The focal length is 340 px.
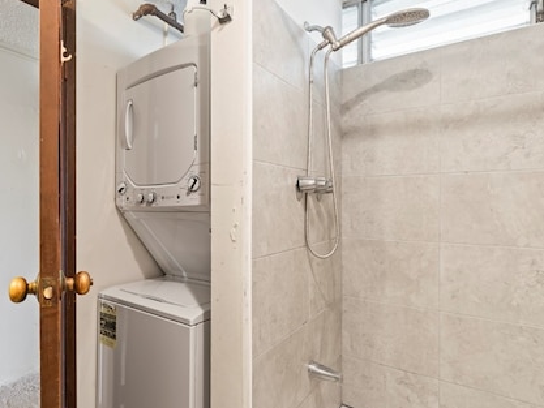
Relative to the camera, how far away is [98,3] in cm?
155

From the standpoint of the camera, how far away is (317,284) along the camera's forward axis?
5.28 ft

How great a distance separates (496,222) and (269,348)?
114 centimetres

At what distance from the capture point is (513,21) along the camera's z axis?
1.67 meters

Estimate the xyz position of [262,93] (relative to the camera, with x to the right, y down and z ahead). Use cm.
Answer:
(-4, -39, 116)

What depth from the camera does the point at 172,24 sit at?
68.6 inches

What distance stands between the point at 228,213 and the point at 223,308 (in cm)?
33

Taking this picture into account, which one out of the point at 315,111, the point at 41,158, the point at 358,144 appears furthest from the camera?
the point at 358,144

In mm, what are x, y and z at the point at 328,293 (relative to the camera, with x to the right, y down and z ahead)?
(267, 446, 1726)

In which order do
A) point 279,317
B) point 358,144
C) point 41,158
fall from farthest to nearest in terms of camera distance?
point 358,144
point 279,317
point 41,158

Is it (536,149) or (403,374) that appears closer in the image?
(536,149)

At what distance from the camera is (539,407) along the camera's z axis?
5.04ft

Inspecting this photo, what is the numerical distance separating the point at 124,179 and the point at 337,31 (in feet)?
4.74

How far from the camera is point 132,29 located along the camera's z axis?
1720 millimetres

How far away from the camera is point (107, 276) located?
1.58 m

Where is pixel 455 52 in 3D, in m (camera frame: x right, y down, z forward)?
(0.84, -0.70, 1.63)

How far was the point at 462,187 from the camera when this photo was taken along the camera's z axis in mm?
1631

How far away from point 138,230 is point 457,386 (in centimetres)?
170

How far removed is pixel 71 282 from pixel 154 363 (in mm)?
717

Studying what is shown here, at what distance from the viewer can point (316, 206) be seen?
1.57m

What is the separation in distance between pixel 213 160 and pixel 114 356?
104 cm

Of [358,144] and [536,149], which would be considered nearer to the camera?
[536,149]
